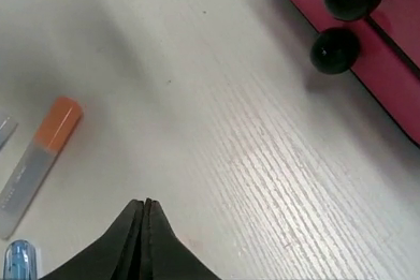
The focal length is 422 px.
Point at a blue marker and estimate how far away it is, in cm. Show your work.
Pixel: (19, 260)
Endpoints: (4, 260), (36, 260)
Apparent span = 36 - 4 = 32 px
Actual span ≈ 2.4 cm
Distance = focal length * actual span / apparent span = 422 * 2.4 / 32 = 31.6 cm
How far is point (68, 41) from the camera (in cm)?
36.8
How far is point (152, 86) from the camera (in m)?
0.336
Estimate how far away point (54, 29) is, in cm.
37.5
